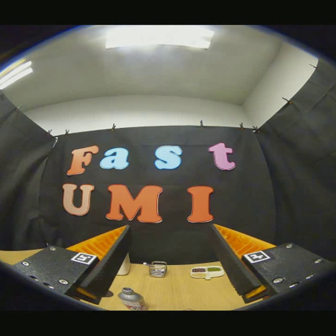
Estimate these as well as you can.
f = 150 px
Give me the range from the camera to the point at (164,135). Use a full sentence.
Measured from the camera, the point at (164,135) is 122.5 centimetres away.
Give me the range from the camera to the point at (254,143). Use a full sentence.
Measured from the camera, the point at (254,143) is 120.9 centimetres away.
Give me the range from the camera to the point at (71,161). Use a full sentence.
Measured from the camera, the point at (71,161) is 113.0 centimetres away.
